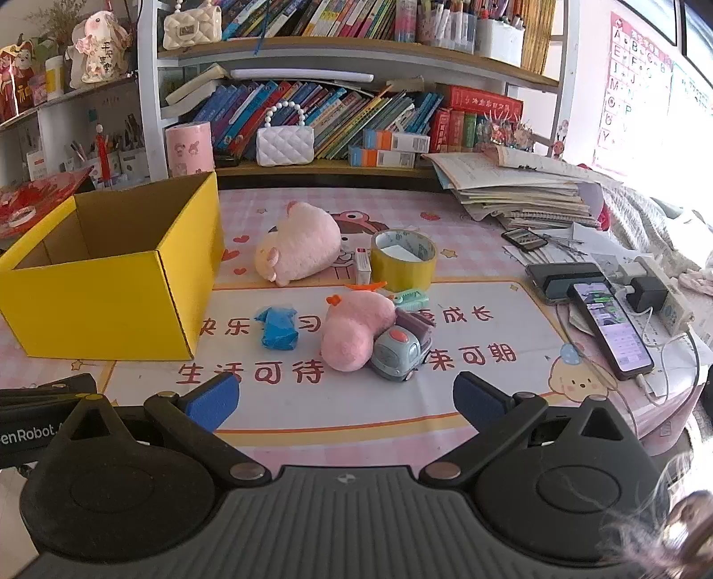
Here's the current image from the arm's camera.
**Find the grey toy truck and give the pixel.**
(401,350)

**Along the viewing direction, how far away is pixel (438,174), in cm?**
55.8 cm

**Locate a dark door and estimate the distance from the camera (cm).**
not visible

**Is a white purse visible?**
yep

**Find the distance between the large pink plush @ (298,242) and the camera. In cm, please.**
36.7 cm

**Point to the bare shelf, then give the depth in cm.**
bare shelf not found

